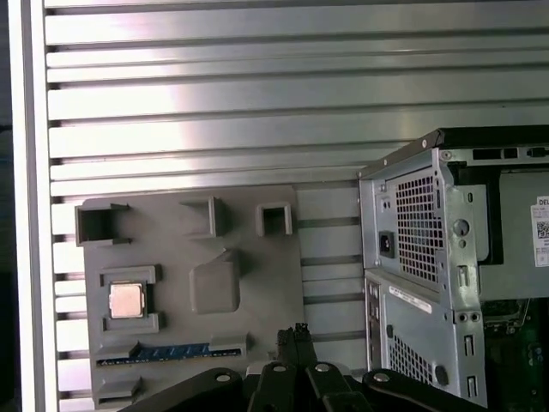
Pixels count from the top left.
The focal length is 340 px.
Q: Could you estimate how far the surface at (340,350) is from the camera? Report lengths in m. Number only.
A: 0.35
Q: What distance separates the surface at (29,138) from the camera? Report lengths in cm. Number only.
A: 35
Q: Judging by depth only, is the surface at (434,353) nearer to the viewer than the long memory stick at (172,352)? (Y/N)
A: Y.
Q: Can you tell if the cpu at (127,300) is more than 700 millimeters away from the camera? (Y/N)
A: N.
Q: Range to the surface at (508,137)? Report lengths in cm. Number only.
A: 19
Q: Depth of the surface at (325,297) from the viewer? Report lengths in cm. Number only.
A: 35
